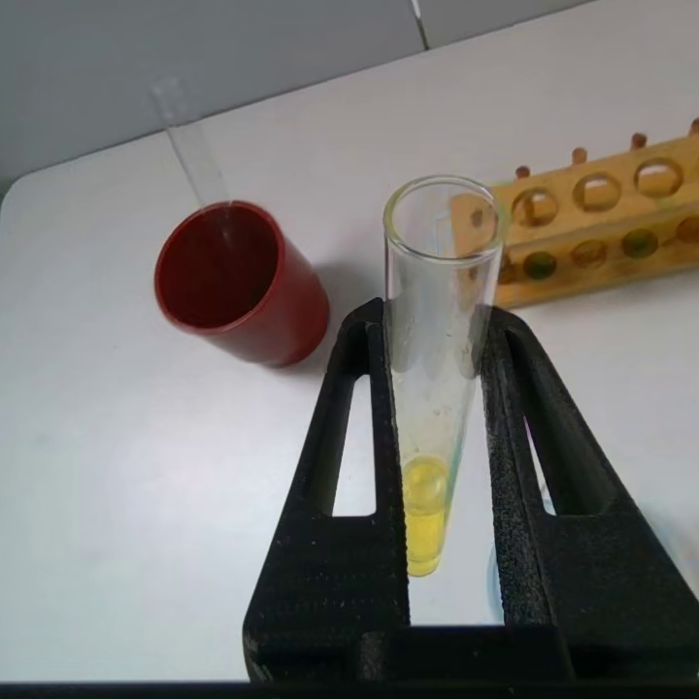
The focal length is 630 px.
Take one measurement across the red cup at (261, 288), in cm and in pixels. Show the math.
Actual size ≈ 10.9 cm
Endpoints: (166, 241), (327, 321)
Apparent size = √((327 - 166)² + (321 - 241)²) = 180 px
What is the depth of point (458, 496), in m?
0.37
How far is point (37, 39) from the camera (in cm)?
42.4
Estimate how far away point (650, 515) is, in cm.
33.5
